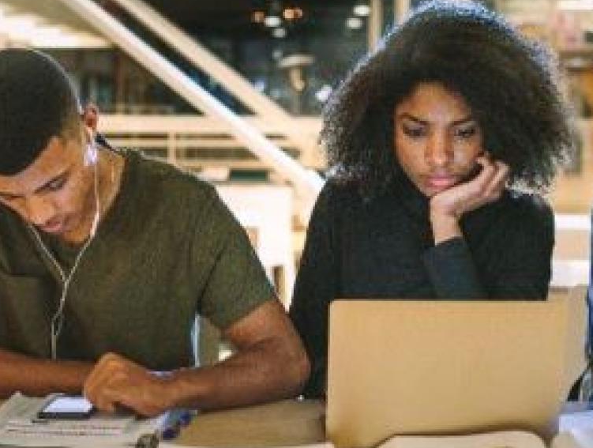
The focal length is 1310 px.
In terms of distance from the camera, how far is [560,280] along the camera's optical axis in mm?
3538

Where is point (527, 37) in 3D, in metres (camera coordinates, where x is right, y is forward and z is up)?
(0.40, 2.25, 0.32)

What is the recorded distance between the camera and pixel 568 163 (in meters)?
2.24

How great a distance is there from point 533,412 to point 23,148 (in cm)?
70

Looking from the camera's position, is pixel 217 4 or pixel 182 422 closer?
pixel 182 422

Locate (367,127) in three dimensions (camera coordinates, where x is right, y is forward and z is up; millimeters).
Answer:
(119, 2198, 161)

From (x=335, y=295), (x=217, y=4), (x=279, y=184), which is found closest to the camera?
(x=335, y=295)

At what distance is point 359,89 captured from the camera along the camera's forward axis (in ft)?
7.19

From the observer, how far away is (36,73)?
1699 mm

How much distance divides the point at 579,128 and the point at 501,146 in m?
0.26

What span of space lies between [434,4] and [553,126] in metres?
0.30

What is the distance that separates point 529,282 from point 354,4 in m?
10.3

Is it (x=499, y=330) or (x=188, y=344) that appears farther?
(x=188, y=344)

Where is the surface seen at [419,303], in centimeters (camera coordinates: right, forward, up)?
(14, 148, -9)

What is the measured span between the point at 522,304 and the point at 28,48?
774 millimetres

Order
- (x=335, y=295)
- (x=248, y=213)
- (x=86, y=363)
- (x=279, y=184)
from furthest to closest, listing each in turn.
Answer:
(x=279, y=184) → (x=248, y=213) → (x=335, y=295) → (x=86, y=363)

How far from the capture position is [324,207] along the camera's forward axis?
2.19 meters

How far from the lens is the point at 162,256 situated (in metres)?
1.95

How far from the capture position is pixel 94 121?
1.86 m

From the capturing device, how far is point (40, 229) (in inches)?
74.3

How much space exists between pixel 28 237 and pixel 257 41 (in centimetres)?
856

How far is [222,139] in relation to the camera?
23.6ft

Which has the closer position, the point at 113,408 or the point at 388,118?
the point at 113,408
